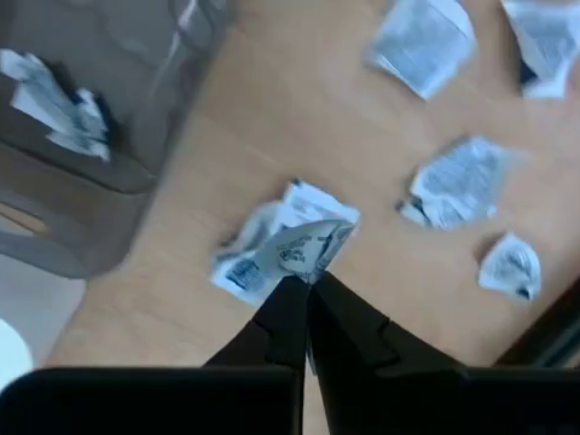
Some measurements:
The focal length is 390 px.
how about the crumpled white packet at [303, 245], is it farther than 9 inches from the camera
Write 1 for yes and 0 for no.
0
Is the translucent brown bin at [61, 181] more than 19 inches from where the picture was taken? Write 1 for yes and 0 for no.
0
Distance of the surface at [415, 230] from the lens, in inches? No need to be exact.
10 inches.
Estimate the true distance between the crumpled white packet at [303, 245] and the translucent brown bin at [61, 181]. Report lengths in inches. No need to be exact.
7 inches.
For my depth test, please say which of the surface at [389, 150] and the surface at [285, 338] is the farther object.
The surface at [389, 150].
